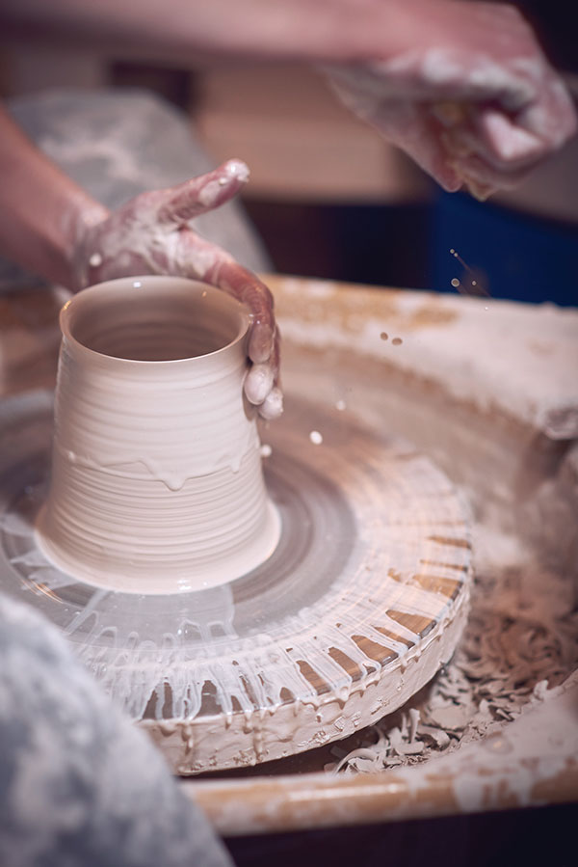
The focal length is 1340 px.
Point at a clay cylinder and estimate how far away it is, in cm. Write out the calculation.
Pixel: (155, 442)
Endpoints: (149, 277), (161, 592)
Size in the image = sqrt((161 - 149)^2 + (592 - 277)^2) = 315 px
True size: about 16.7 cm
Depth = focal length * true size / size in the image = 1340 * 16.7 / 315 = 71.0 cm
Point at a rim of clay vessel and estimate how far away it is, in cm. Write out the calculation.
Pixel: (152, 315)
Endpoints: (60, 321), (249, 319)
Size in the image = sqrt((249 - 60)^2 + (321 - 319)^2) = 189 px
True size: about 10.7 cm
Depth = focal length * true size / size in the image = 1340 * 10.7 / 189 = 75.9 cm
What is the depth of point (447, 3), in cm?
66.6
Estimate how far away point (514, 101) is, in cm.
64.8
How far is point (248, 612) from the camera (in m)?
0.707
